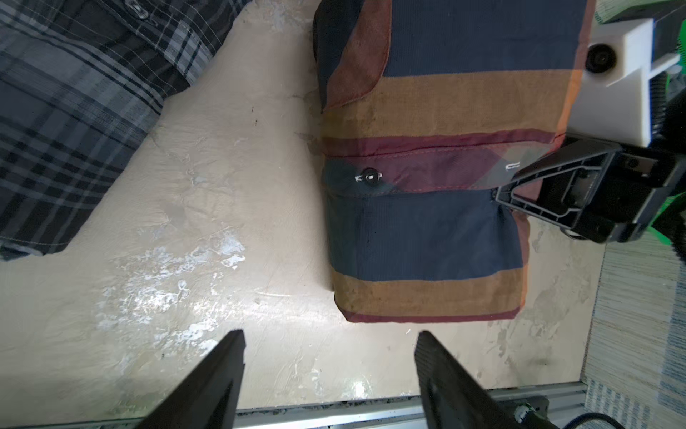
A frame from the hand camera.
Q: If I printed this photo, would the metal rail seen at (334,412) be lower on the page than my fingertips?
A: Yes
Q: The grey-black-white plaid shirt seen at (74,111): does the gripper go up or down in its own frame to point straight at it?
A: Up
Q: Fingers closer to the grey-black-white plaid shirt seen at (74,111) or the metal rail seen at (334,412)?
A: The grey-black-white plaid shirt
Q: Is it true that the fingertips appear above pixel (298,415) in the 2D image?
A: Yes
